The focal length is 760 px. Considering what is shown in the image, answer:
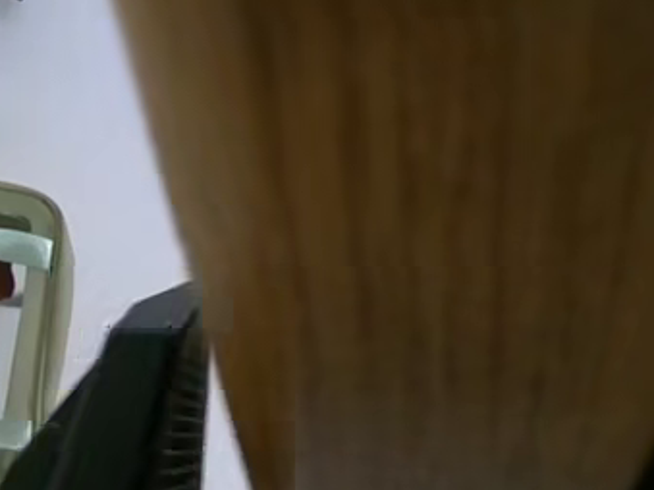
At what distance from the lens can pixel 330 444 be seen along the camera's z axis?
0.201 ft

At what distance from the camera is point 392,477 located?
0.206 ft

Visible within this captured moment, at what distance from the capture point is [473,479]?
0.06 metres

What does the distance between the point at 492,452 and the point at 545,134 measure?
0.03 m

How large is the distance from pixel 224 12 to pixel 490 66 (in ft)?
0.06

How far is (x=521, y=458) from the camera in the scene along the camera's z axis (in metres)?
0.06

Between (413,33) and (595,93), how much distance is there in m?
0.01

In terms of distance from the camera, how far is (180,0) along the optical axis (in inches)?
1.93

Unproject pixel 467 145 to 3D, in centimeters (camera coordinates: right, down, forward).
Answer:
(0.9, -0.7, 5.0)

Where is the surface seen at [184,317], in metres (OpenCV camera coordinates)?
(-0.015, 0.008, 0.082)

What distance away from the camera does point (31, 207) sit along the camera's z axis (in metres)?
0.52

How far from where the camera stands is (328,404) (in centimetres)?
5.9

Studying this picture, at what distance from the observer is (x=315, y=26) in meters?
0.05

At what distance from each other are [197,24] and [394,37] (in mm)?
13

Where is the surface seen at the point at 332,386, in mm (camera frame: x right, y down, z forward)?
(0, 11, 58)

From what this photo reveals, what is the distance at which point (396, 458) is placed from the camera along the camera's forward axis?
0.06m
